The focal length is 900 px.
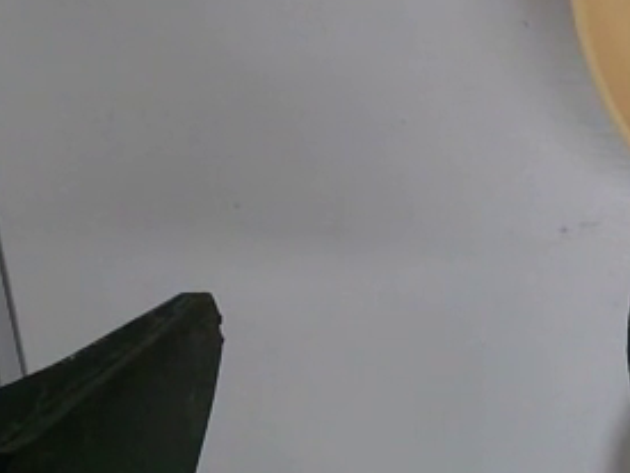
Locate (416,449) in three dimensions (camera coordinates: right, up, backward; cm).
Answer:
(4.0, -8.2, -34.7)

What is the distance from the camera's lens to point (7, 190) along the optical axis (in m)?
0.324

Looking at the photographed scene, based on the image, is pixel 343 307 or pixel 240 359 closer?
pixel 343 307

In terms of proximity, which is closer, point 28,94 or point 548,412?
point 28,94

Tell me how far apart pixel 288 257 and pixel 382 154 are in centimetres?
5.3

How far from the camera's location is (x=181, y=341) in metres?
0.137

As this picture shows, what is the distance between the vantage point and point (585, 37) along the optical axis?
0.694 feet

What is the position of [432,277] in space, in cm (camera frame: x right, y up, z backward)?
(4.1, -1.4, -30.3)

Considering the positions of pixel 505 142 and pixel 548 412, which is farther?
pixel 548 412

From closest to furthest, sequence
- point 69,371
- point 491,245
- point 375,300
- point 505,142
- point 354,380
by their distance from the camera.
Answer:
1. point 69,371
2. point 505,142
3. point 491,245
4. point 375,300
5. point 354,380

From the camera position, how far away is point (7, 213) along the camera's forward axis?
1.078 feet

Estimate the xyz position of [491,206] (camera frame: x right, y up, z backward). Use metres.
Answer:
(0.057, 0.010, -0.284)

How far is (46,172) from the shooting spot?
1.037 ft

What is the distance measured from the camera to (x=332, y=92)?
0.276 meters

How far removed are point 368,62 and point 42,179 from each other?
122mm

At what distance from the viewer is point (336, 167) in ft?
0.950

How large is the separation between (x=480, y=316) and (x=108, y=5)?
0.156 metres

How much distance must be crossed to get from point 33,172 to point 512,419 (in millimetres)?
191

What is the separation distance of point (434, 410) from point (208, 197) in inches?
4.53

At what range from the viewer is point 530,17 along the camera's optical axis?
24.9 centimetres

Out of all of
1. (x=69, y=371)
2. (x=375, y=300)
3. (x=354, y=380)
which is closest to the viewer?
(x=69, y=371)

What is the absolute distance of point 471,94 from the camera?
26.6 cm
